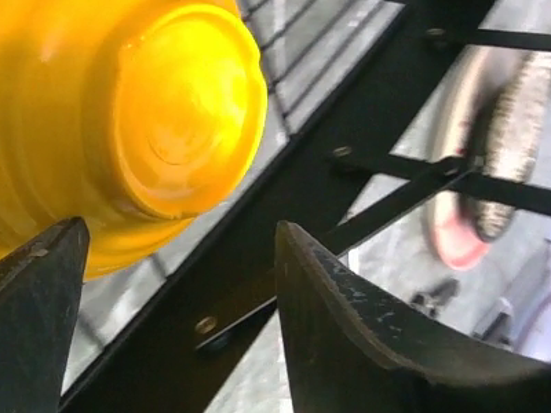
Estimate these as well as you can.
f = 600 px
(1) I want to know how far the spot at 193,145 is from the camera. No need to be exact.
Solution: Its depth is about 147mm.
(2) Determine the additional camera distance of the spot at 356,219 over the spot at 25,240. No need to be exact.
Solution: Approximately 76mm.
(3) depth from camera for the spot at 108,375
No need to be exact.
Solution: Its depth is about 211mm.
(4) Tell me: the spot at 124,230 or the spot at 121,302, which is nearer the camera?
Solution: Looks like the spot at 124,230.
(5) i need the depth for the spot at 17,7
No need to be exact.
Solution: I'd estimate 126mm.
(6) Measure how far the spot at 193,145 and the spot at 356,219 are from each other. No need to be exact.
Solution: My estimate is 92mm.
